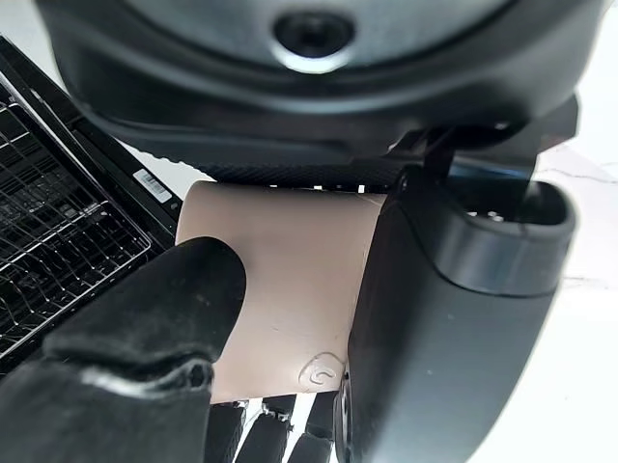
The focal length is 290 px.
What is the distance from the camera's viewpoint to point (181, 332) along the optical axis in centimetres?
6.3

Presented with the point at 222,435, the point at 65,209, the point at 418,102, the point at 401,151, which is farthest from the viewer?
the point at 65,209

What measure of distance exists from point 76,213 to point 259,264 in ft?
1.419

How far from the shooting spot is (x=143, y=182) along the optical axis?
37.7 cm

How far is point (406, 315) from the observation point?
0.059 m

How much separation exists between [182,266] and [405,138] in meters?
0.060

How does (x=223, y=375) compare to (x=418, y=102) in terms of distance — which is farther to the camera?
(x=223, y=375)

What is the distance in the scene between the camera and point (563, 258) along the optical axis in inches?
1.96

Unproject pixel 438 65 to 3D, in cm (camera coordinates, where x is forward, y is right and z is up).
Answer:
(4.3, 1.7, 2.6)

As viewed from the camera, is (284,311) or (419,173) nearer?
(419,173)

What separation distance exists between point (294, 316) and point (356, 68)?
70 mm

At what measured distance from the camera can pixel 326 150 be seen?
60mm

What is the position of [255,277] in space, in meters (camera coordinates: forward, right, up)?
(0.091, -0.021, -0.011)

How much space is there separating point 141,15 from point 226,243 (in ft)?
0.180

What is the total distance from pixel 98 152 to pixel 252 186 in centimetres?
39.9

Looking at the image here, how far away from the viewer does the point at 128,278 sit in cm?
6.3

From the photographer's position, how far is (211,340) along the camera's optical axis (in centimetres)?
7.2

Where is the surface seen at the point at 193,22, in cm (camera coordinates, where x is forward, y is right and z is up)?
(4.0, -1.8, 3.1)

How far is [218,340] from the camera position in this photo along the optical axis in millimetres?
75

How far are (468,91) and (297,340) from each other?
79mm

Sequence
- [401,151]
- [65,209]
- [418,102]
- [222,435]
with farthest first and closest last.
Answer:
[65,209], [222,435], [401,151], [418,102]

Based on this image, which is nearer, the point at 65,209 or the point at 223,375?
the point at 223,375

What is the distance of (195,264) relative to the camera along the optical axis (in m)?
0.074
